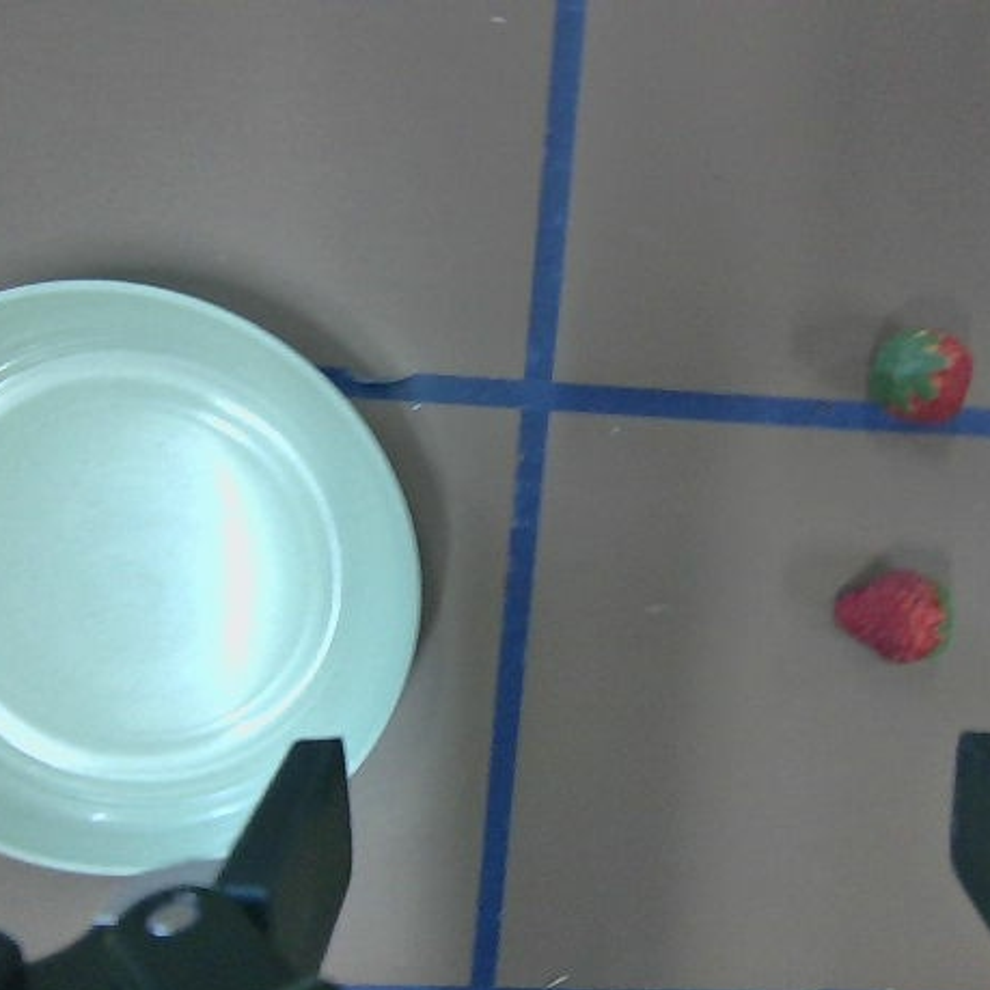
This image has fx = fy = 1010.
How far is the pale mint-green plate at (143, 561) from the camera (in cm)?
33.7
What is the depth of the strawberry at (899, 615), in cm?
34.3
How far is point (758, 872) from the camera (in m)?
0.394
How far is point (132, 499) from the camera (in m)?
0.336
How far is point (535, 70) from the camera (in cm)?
31.7
